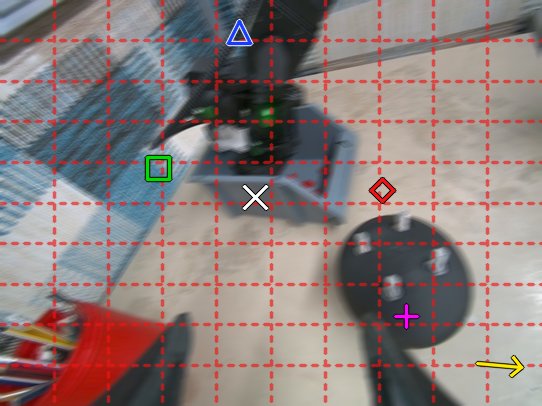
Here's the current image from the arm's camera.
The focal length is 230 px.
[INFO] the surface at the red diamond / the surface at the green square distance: 52.5 centimetres.
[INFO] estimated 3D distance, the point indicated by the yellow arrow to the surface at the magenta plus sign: 13.4 centimetres.
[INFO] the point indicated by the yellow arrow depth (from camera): 20.5 centimetres.
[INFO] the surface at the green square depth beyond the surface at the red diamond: 23.6 centimetres.
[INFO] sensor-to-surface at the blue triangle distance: 22.3 centimetres.
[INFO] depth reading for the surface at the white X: 36.3 centimetres.
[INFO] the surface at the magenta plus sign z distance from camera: 18.3 centimetres.
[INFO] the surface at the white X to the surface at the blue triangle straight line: 20.5 centimetres.
